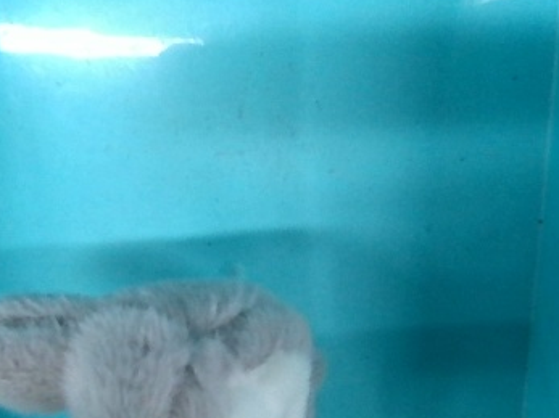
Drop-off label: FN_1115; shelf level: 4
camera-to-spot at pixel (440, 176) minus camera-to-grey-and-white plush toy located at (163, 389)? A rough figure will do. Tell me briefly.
81 mm more distance.
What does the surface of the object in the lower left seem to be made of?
It seems to be made of soft, fluffy fabric like plush.
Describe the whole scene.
A fuzzy object lies at the lower left, partly cut off by the edge of the photo. Around it is a smooth, shiny turquoise surface with a bright reflection near the top left and some soft, dark shadows.
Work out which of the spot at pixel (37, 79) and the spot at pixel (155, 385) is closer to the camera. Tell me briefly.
Looks like the spot at pixel (155, 385).
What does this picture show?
It shows a fluffy grey and white item, apparently a stuffed toy, against a glossy blue-green surface.
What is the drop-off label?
The drop-off label is FN_1115.
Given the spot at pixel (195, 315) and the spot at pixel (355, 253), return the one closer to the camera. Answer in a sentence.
The spot at pixel (195, 315) is closest.
